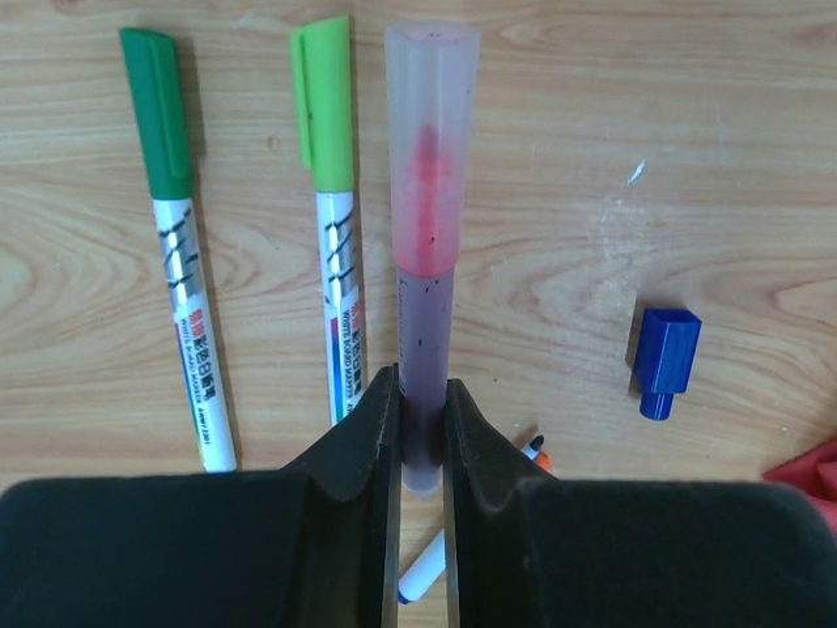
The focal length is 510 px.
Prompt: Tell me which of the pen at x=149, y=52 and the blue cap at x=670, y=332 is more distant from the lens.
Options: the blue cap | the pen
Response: the blue cap

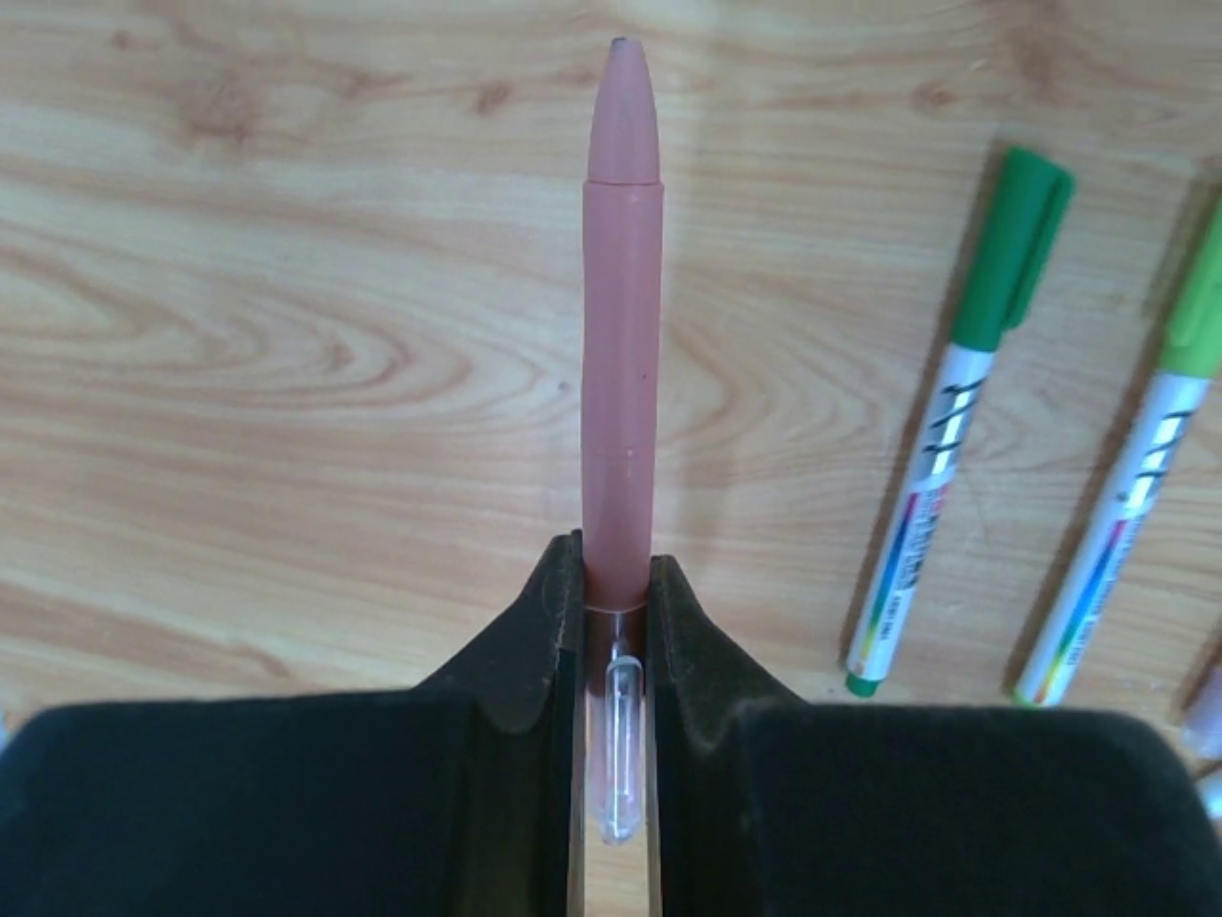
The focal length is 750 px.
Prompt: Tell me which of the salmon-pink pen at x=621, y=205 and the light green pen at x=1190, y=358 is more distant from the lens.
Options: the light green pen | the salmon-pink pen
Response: the light green pen

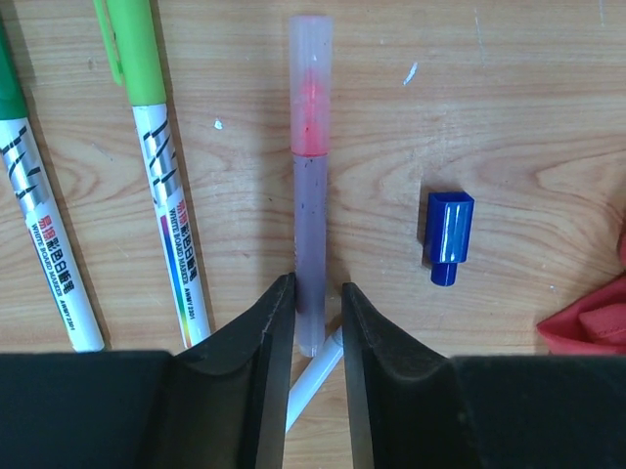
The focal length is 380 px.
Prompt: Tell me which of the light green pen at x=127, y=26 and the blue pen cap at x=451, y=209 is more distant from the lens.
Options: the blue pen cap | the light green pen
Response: the blue pen cap

